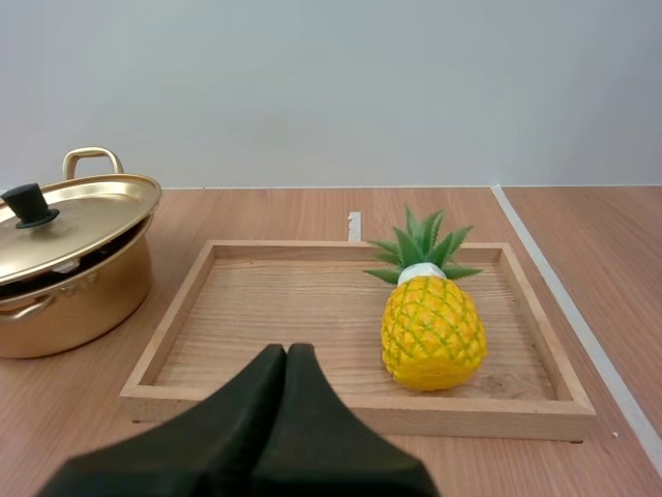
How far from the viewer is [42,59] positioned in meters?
0.41

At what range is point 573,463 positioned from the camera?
0.685ft

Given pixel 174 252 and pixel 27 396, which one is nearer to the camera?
pixel 27 396

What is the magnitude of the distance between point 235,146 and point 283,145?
0.06m

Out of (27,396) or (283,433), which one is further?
(27,396)

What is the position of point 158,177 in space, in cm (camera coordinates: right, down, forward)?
(-21.4, -9.2, 48.8)

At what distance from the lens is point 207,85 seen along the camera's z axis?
41.5 cm

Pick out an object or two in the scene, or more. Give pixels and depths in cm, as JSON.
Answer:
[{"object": "wooden tray", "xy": [362, 399], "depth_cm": 21.9}, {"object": "yellow pineapple", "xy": [432, 329], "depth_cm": 20.7}]

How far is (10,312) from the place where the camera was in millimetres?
238

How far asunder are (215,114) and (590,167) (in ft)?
1.38

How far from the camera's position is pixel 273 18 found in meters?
0.37

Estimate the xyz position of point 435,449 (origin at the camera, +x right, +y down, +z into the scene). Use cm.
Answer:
(5.6, 10.8, 21.7)

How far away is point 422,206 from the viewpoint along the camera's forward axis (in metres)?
0.44

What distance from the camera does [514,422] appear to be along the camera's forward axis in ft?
0.70

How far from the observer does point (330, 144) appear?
0.45m

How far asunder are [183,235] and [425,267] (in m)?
0.26

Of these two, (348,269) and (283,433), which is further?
(348,269)

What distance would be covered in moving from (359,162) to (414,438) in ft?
1.03
